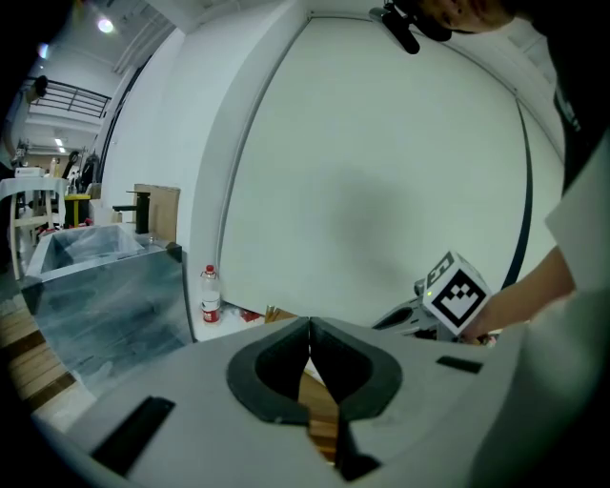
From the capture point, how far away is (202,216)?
49.0 centimetres

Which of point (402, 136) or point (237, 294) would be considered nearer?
point (402, 136)

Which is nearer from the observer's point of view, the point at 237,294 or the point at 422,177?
the point at 422,177

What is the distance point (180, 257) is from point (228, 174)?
15.42 inches

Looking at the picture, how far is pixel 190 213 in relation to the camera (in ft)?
1.45

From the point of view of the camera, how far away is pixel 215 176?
1.610 ft

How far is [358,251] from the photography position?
0.55 m

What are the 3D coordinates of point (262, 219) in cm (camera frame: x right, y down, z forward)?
(-18.0, -10.0, 57.9)

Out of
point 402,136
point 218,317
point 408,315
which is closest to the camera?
point 408,315

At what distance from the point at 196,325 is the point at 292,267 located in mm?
573

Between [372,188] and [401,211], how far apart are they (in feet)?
0.49

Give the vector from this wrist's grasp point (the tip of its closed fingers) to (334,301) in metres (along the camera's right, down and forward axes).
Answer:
(0.115, 0.199, 0.484)

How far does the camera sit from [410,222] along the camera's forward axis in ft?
1.63

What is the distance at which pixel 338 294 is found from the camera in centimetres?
58.6

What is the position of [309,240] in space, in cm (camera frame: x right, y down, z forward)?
(1.3, -1.2, 56.8)

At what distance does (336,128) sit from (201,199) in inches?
23.77

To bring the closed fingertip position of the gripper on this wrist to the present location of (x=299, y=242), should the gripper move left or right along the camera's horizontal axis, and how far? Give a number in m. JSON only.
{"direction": "left", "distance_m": 0.033}

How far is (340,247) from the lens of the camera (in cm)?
55.6

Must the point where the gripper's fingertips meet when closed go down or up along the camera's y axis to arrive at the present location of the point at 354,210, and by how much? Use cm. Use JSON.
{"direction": "up", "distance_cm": 18.2}

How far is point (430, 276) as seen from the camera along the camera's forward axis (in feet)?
0.54

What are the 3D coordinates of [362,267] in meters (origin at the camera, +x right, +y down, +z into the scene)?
(0.230, 0.096, 0.555)

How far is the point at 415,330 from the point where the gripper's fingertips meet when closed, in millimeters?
155

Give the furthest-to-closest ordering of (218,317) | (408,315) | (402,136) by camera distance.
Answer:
1. (218,317)
2. (402,136)
3. (408,315)

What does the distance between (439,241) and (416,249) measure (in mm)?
121

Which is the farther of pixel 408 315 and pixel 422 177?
pixel 422 177

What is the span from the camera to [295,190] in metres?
0.55

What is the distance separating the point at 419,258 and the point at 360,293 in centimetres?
29.4
